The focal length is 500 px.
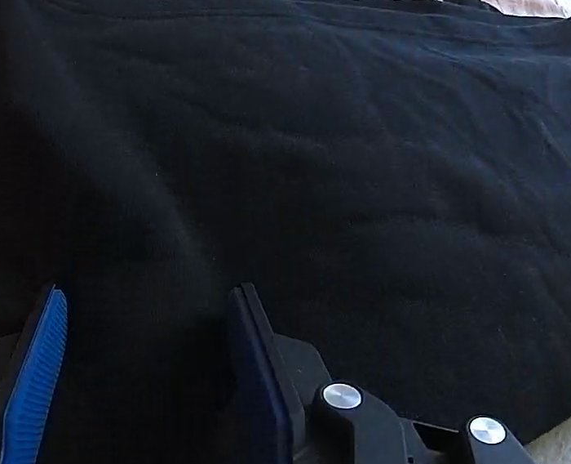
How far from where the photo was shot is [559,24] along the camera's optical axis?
30.9 cm

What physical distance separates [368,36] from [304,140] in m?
0.10

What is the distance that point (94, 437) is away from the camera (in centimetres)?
10.1

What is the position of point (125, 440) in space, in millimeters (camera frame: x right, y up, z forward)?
(-33, -48, 103)

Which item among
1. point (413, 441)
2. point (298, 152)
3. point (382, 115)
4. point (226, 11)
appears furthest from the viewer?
point (226, 11)

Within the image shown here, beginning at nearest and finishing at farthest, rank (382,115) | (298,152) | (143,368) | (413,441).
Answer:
1. (413,441)
2. (143,368)
3. (298,152)
4. (382,115)

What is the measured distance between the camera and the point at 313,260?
0.455ft

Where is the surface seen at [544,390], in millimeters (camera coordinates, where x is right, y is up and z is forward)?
(84, -50, 138)

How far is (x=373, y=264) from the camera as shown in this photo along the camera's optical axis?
0.14 meters

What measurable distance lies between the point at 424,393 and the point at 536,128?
0.14 m

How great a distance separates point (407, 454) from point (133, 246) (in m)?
0.09

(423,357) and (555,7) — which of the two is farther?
(555,7)

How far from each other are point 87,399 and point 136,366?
0.01 meters

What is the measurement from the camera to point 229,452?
0.365ft

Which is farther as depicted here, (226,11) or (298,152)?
(226,11)

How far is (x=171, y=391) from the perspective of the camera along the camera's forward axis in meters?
0.11

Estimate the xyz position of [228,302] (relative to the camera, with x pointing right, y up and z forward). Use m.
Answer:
(-0.013, -0.017, 0.121)

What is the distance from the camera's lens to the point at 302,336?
127 mm

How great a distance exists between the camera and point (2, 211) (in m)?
0.13

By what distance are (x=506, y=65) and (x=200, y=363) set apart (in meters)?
0.22

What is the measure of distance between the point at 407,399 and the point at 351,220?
0.05 m

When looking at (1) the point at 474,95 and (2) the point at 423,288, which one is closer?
(2) the point at 423,288

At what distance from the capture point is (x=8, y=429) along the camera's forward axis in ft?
0.21
